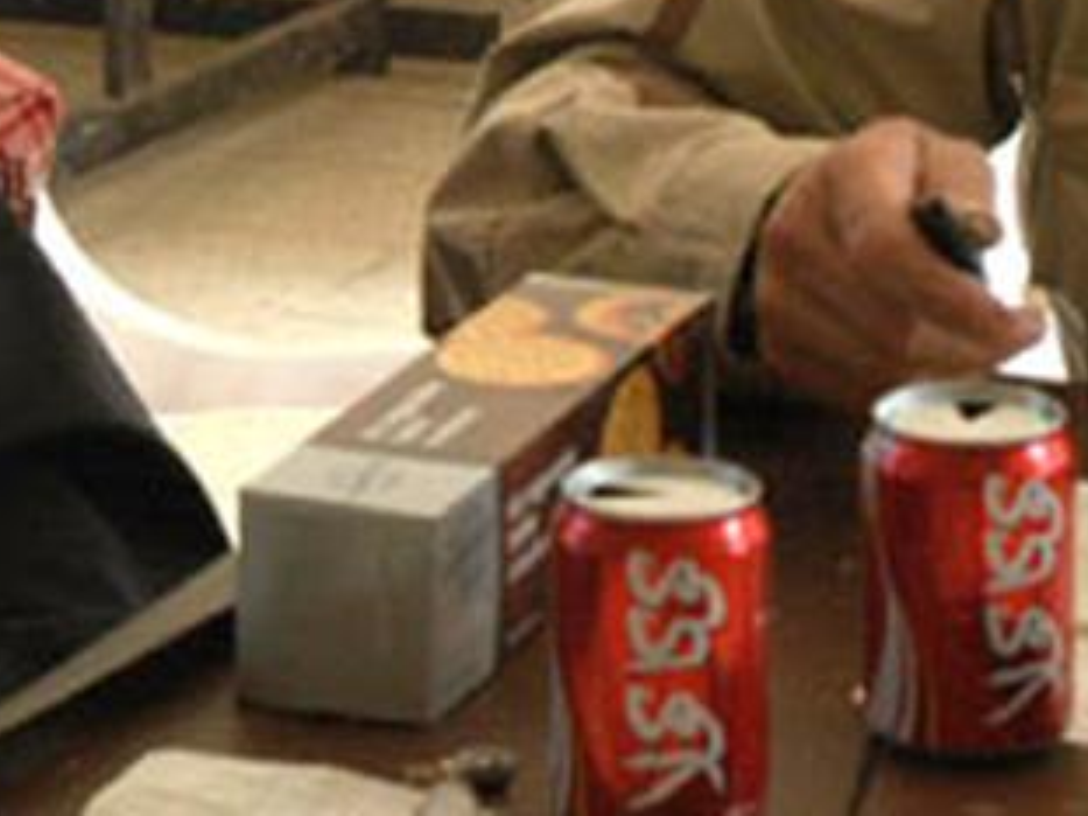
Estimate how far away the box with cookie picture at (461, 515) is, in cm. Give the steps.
Edges: (668, 287), (252, 706)
Real span ≈ 22.2 cm
Span in the image = √((668 - 252)² + (706 - 287)²) = 590 px
Focal length ≈ 4840 px
Depth = focal length · real span / span in the image = 4840 · 22.2 / 590 = 182.1 cm
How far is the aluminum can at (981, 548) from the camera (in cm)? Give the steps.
Edges: (970, 378), (967, 765)
Real span ≈ 13.9 cm
Span in the image = √((970 - 967)² + (765 - 378)²) = 387 px
Depth = focal length · real span / span in the image = 4840 · 13.9 / 387 = 173.8 cm
